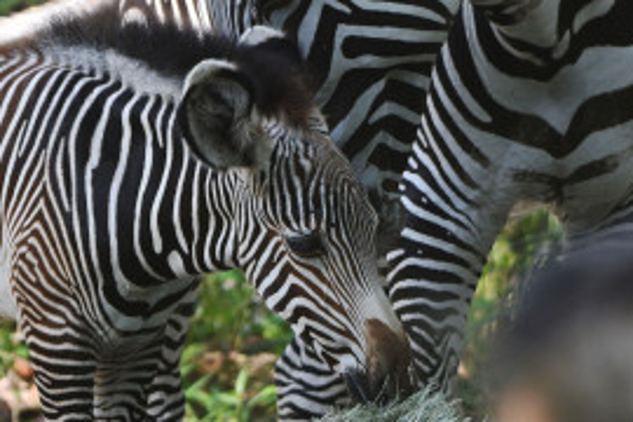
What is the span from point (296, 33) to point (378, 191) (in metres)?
0.55

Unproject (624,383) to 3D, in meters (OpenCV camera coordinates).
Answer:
(0.24, 0.13, 2.81)

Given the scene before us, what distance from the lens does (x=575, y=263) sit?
308cm

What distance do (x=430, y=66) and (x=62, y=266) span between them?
1091 mm

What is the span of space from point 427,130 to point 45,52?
115 cm

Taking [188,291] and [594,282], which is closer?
[594,282]

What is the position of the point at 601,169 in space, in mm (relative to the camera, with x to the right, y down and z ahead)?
(704, -101, 9060)

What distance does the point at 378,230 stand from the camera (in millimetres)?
8884

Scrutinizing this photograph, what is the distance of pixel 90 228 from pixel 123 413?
1054 millimetres

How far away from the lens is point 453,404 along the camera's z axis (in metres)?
8.63

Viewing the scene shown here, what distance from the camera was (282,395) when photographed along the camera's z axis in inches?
390

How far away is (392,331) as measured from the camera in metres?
8.39

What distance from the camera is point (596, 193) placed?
360 inches

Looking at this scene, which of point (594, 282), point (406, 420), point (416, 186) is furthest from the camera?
point (416, 186)

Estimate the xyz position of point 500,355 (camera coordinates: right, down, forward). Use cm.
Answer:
(17, 13, 331)

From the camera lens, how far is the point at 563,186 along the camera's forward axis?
9.25m

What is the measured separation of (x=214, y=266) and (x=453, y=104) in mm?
864

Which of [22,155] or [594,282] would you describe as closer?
[594,282]

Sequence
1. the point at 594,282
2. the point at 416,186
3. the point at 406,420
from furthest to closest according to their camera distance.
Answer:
the point at 416,186 → the point at 406,420 → the point at 594,282

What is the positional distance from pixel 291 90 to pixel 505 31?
81cm

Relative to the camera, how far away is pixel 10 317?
10008mm

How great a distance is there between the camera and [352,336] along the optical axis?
8444 mm

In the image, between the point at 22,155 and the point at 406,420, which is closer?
the point at 406,420
